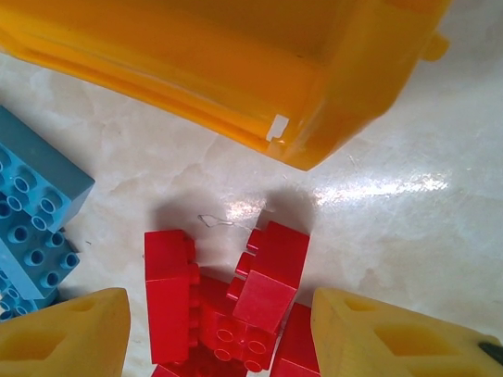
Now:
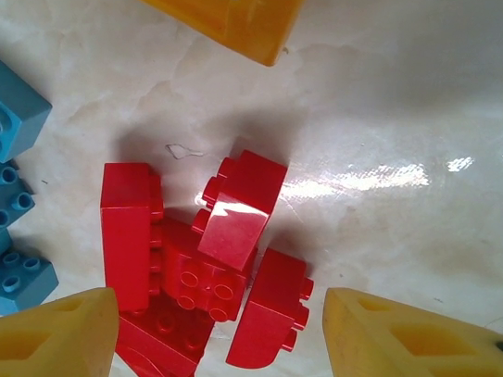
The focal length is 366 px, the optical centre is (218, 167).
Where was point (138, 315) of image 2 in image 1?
[179, 365]
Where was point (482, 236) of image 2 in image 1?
[495, 297]
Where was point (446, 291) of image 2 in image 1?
hidden
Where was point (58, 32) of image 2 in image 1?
[100, 123]
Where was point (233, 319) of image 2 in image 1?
[266, 368]
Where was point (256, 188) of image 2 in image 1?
[282, 263]
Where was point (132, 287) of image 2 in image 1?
[174, 342]
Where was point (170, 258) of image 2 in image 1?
[207, 315]
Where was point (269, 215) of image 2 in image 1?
[295, 289]
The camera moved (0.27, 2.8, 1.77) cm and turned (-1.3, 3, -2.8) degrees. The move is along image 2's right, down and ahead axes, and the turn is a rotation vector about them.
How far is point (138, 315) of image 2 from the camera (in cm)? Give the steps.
Same point in image 1: (179, 365)
Lens distortion: small
Without the rotation = (179, 365) rotated by (1.3, -3, 2.8) degrees = (151, 353)
Shift in y = 353 - 315 = 38 px
Pixels from centre = 353 - 167 = 186 px
Depth = (focal length · move down - pixels from centre · move ahead) / shift = (366 · 2.8 - 186 · 1.77) / 38 = (1024.8 - 329.22) / 38 = 695.58 / 38 = 18.3 cm
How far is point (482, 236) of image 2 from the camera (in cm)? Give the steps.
Same point in image 1: (495, 297)
Lens distortion: small
Without the rotation = (495, 297) rotated by (1.3, -3, 2.8) degrees = (458, 295)
Shift in y = 295 - 236 = 59 px
Pixels from centre = 295 - 167 = 128 px
Depth = (focal length · move down - pixels from centre · move ahead) / shift = (366 · 2.8 - 128 · 1.77) / 59 = (1024.8 - 226.56) / 59 = 798.24 / 59 = 13.5 cm
